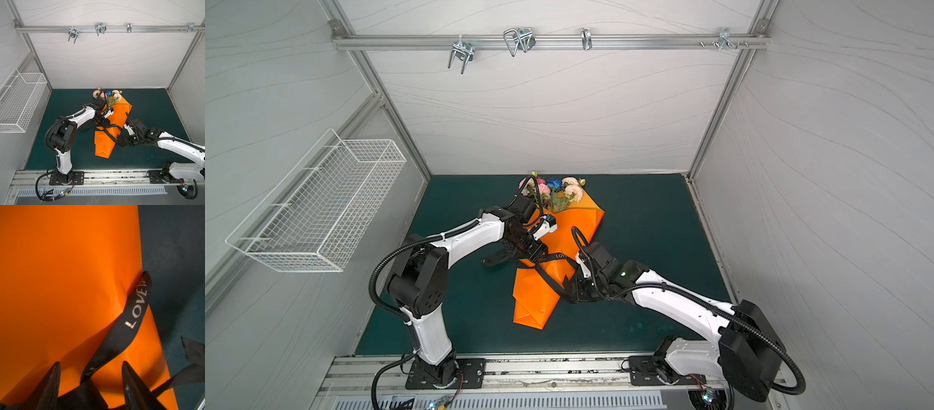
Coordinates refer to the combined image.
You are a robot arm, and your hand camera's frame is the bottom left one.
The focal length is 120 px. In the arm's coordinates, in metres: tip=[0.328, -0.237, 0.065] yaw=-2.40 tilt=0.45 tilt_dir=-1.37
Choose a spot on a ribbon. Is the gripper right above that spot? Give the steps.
Ribbon: at (133, 318)
Going straight down, the gripper lands at: (87, 363)
Error right in the picture ≈ 0.044 m
Error up in the picture ≈ 0.037 m
Picture right, in the arm's axes = (cos(yaw), sin(yaw)) = (cos(-2.40), sin(-2.40)) = (-0.737, -0.675)
Picture up, in the arm's axes = (-sin(yaw), cos(yaw)) = (0.675, -0.737)
Move = error right × picture right + error up × picture up = 0.044 × (-0.737, -0.675) + 0.037 × (0.675, -0.737) = (-0.007, -0.057) m
Target = tip + move = (0.328, -0.237) + (-0.007, -0.057) = (0.321, -0.294) m
Distance to move = √((-0.007)² + (-0.057)²) = 0.057 m
Lined up (within 0.02 m)? 0.057 ≥ 0.02, so no
